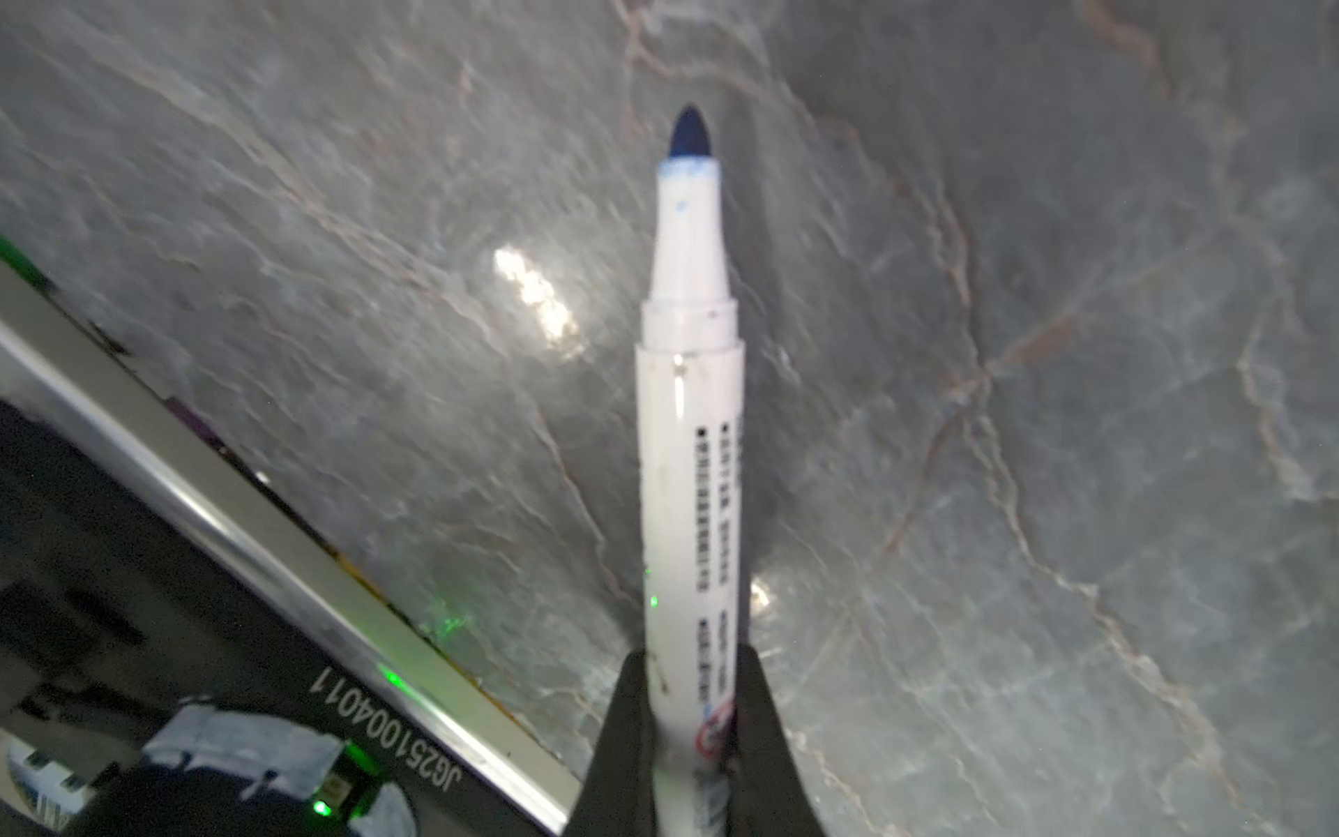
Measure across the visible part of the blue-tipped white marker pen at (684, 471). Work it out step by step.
Physical size ≈ 1.2 cm
Edge pixels: (641, 471), (739, 471)
Apparent size = 739 − 641 = 98 px
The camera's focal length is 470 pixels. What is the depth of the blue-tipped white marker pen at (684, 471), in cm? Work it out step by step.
Distance = focal length × physical size / apparent size = 470 × 1.2 / 98 = 5.8 cm
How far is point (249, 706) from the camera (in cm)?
10.7
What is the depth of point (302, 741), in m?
0.104
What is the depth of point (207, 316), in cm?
7.8
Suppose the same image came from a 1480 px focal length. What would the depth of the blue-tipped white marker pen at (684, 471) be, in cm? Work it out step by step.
Distance = focal length × physical size / apparent size = 1480 × 1.2 / 98 = 18.1 cm
